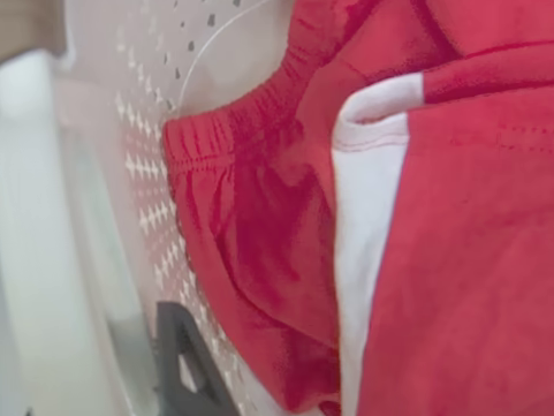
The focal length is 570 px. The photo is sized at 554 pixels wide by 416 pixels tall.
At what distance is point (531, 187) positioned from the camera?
152 millimetres

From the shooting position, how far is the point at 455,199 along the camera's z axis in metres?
0.152

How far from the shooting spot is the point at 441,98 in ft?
0.496

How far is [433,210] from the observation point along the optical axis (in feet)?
0.498

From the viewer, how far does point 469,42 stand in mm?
151

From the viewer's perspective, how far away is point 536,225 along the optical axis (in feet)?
0.506

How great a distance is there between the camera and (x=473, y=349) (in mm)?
158

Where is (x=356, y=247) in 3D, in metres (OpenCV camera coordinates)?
(0.019, 0.010, 0.154)

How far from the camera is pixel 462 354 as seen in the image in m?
0.158

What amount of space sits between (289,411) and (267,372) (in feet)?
0.052

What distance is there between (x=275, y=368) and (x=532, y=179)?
0.090 metres

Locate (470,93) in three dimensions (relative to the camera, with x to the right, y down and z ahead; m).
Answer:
(0.045, -0.027, 0.152)

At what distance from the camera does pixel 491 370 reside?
16.1 cm

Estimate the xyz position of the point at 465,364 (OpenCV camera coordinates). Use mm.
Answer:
(48, 41, 159)
